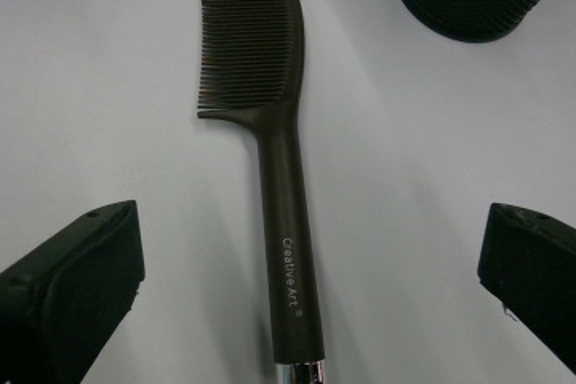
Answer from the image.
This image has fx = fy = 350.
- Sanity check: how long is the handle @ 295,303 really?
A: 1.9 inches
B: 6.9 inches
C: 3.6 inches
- C
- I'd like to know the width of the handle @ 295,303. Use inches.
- 0.7 inches
